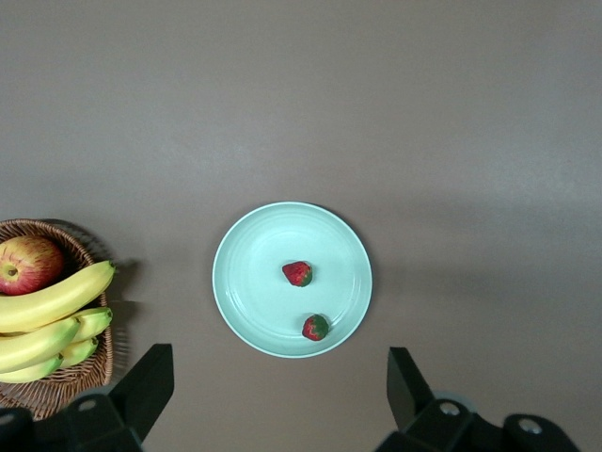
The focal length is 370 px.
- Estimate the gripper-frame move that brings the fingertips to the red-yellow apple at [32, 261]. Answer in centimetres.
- 31.5 cm left / 0.1 cm up / 26.8 cm forward
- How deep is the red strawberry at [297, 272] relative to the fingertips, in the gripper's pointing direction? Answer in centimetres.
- 27.8 cm
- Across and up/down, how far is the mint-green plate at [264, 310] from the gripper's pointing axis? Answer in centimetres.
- 4.2 cm left / 7.1 cm down
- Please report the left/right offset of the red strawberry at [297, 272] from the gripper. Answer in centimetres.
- 0.2 cm right
